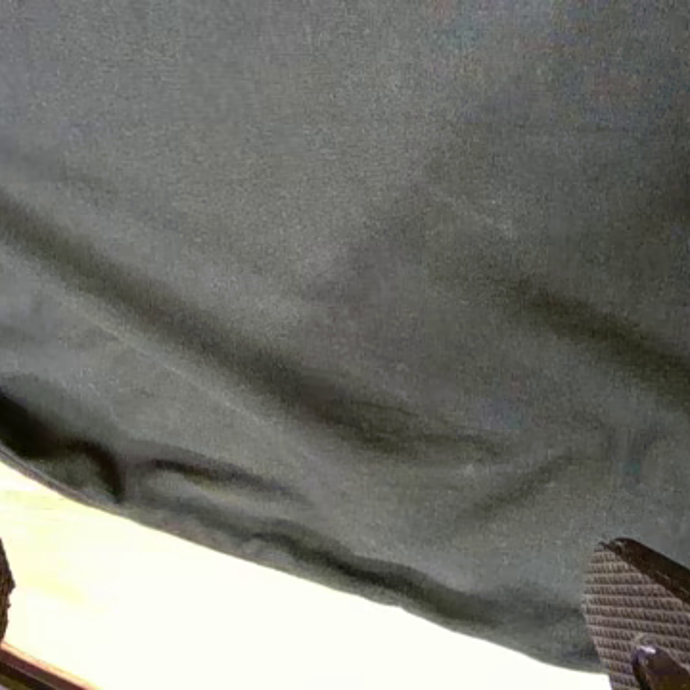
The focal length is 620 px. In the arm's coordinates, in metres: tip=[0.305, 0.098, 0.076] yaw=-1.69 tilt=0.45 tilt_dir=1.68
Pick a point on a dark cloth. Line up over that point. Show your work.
Dark cloth: at (407, 288)
Spot straight below the gripper: (441, 326)
Offset right in the image ≈ -0.010 m
Offset up in the image ≈ 0.008 m
Image right, in the arm's axes = (cos(yaw), sin(yaw)) = (cos(-1.69), sin(-1.69)) = (-0.119, -0.993)
Image up, in the arm's axes = (-sin(yaw), cos(yaw)) = (0.993, -0.119)
Move = offset right × image right + offset up × image up = -0.010 × (-0.119, -0.993) + 0.008 × (0.993, -0.119) = (0.009, 0.009) m
Goal = tip + move = (0.305, 0.098) + (0.009, 0.009) = (0.314, 0.107) m
Length of the move = √(0.009² + 0.009²) = 0.013 m
Lined up to begin with (within 0.02 m)? 0.013 < 0.02, so yes
